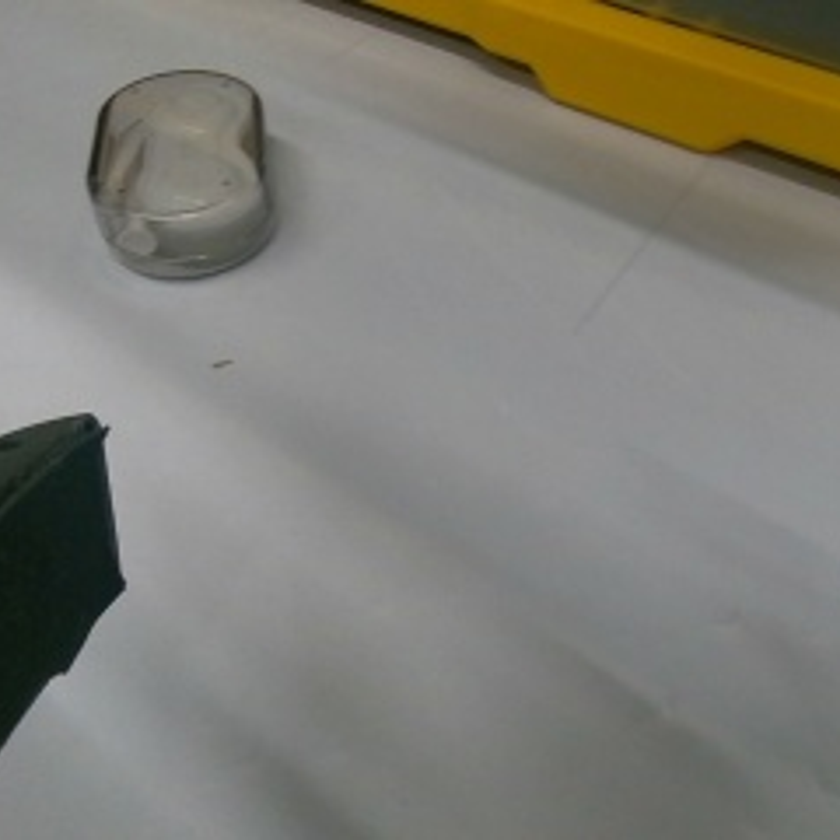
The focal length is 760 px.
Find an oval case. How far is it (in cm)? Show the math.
Location: (180, 173)
Edge pixels: (88, 185), (265, 166)
Apparent size = sqrt((265 - 88)^2 + (185 - 166)^2) = 178 px
Real size: about 4.0 cm
Depth = focal length * real size / apparent size = 760 * 4.0 / 178 = 17.1 cm
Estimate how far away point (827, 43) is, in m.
0.18
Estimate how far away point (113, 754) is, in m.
0.11
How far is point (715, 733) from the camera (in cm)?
11.4
